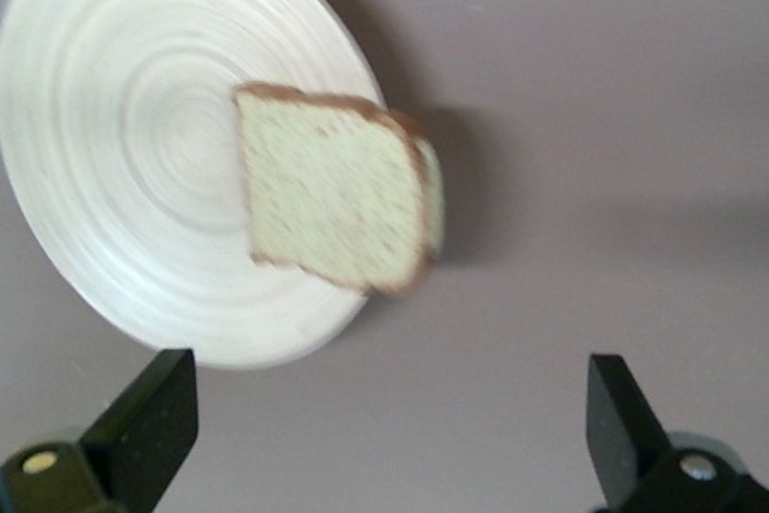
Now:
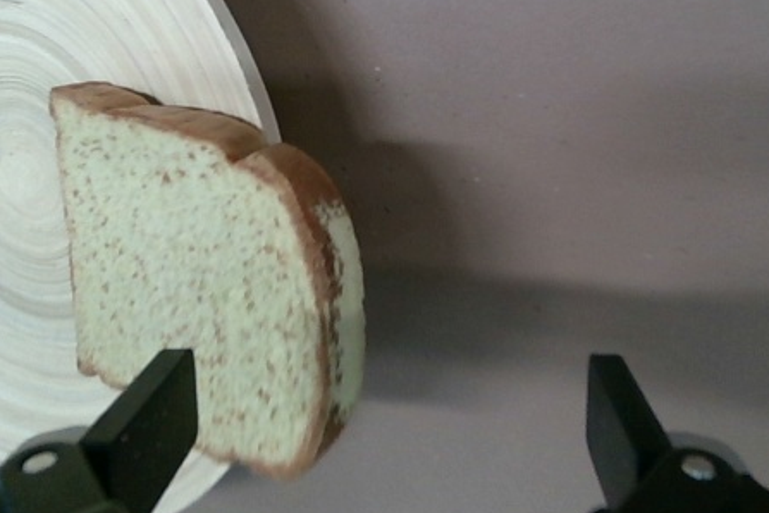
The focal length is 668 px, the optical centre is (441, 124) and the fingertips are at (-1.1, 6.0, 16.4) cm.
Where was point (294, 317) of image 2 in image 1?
[407, 199]
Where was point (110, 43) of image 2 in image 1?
[268, 58]
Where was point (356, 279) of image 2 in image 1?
[439, 180]
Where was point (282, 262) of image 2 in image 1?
[399, 170]
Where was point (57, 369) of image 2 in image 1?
[229, 267]
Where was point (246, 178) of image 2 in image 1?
[377, 127]
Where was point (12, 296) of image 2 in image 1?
[193, 224]
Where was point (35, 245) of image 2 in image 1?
[208, 189]
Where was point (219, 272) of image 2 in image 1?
[359, 181]
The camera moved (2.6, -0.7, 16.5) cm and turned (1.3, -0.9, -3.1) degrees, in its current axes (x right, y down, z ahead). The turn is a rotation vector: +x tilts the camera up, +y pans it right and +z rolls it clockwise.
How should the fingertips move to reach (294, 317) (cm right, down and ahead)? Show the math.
In image 1: (407, 199)
Lens distortion: small
With the camera's turn undone = (407, 199) rotated by (-1.3, 0.9, 3.1) degrees = (413, 213)
Parallax in x = 413 - 294 = 119 px
Pixels from centre = 413 - 441 = -28 px
Depth = (focal length * move right - pixels from centre * move ahead) / parallax = (668 * 2.6 - (-28) * 16.5) / 119 = (1736.8 - (-462)) / 119 = 2198.8 / 119 = 18.5 cm
Right of the camera = (x - centre x) * depth / focal length = (294 - 441) * 18.5 / 668 = -4.1 cm
Down from the camera = (y - centre y) * depth / focal length = (317 - 124) * 18.5 / 668 = 5.3 cm
Offset = (right, down, depth) - fingertips = (-4.1, 5.3, 18.5) - (-1.1, 6.0, 16.4) = (-3.0, -0.7, 2.1) cm
If I closed now, would that point be between the fingertips? no
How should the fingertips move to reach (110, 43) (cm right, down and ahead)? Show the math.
In image 1: (268, 58)
Lens distortion: small
With the camera's turn undone = (268, 58) rotated by (-1.3, 0.9, 3.1) degrees = (283, 65)
Parallax in x = 283 - 110 = 173 px
Pixels from centre = 283 - 441 = -158 px
Depth = (focal length * move right - pixels from centre * move ahead) / parallax = (668 * 2.6 - (-158) * 16.5) / 173 = (1736.8 - (-2607)) / 173 = 4343.8 / 173 = 25.1 cm
Right of the camera = (x - centre x) * depth / focal length = (110 - 441) * 25.1 / 668 = -12.4 cm
Down from the camera = (y - centre y) * depth / focal length = (43 - 124) * 25.1 / 668 = -3.0 cm
Offset = (right, down, depth) - fingertips = (-12.4, -3.0, 25.1) - (-1.1, 6.0, 16.4) = (-11.3, -9.0, 8.7) cm
If I closed now, would that point be between the fingertips? no
